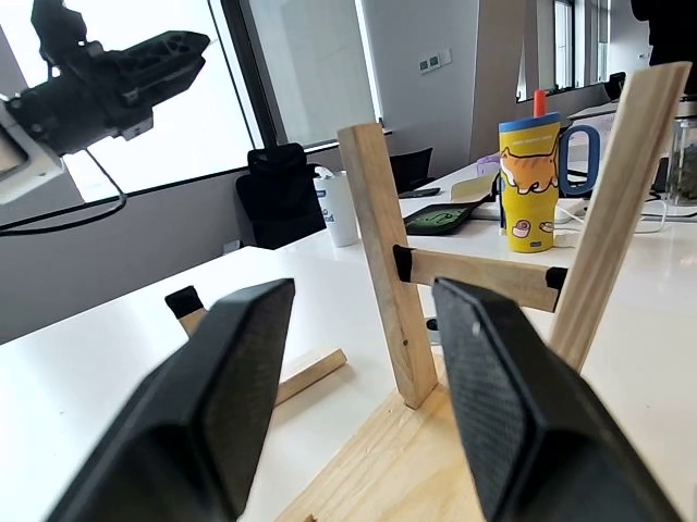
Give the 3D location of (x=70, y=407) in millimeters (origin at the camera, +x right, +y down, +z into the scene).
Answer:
(-346, 159, 401)

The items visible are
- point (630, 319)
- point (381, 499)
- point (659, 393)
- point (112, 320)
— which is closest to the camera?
point (381, 499)

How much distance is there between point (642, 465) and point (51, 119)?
328 millimetres

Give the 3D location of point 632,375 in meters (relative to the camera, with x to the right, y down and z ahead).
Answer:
(0.231, 0.082, 0.275)

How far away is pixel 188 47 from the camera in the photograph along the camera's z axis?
0.26 metres

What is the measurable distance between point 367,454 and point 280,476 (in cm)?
7.8

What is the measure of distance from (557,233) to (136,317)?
2.605 ft

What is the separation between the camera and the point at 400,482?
0.21 meters

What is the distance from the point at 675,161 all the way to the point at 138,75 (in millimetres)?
812

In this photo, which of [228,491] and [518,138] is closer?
[228,491]

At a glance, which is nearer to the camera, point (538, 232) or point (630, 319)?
point (630, 319)

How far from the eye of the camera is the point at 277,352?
0.293ft

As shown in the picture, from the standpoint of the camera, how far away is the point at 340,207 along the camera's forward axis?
30.78 inches

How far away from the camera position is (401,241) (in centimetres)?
25.6

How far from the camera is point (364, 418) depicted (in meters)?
0.29

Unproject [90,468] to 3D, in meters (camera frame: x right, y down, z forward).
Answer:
(-0.037, 0.027, 0.046)

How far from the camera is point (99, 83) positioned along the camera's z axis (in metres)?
0.23

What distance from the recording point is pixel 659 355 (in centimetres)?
28.8

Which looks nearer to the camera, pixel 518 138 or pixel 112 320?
pixel 518 138

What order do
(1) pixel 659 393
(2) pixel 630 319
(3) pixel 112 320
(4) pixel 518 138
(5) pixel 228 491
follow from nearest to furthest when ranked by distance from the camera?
(5) pixel 228 491
(1) pixel 659 393
(2) pixel 630 319
(4) pixel 518 138
(3) pixel 112 320

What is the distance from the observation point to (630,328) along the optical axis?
327mm

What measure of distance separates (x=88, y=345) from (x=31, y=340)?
0.636ft

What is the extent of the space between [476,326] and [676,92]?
0.14 metres
